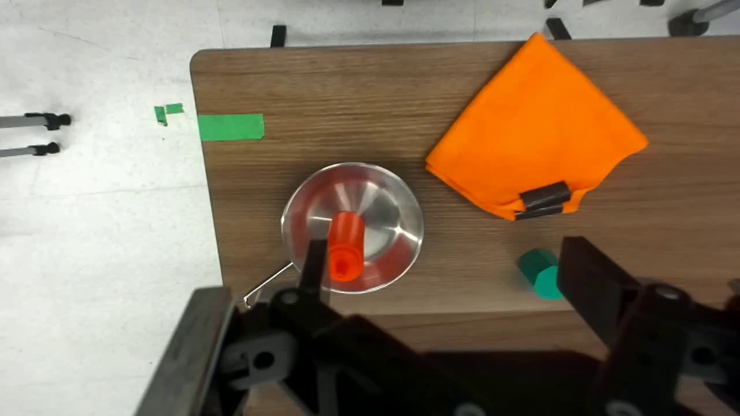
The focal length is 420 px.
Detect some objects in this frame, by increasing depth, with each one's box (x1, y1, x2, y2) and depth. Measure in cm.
1. orange cylinder: [328, 211, 365, 282]; 37.5 cm
2. orange cloth: [427, 33, 648, 220]; 38.0 cm
3. green tape: [198, 114, 264, 142]; 39.3 cm
4. black binder clip: [515, 181, 571, 220]; 39.6 cm

